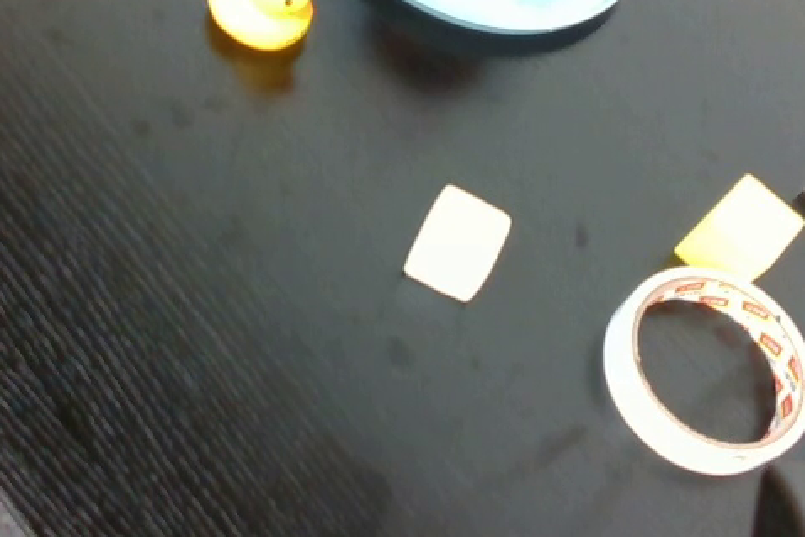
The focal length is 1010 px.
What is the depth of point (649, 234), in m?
0.518
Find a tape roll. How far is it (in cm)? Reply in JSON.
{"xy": [728, 295], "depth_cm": 49.7}
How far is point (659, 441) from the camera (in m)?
0.454
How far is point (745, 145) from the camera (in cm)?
56.6
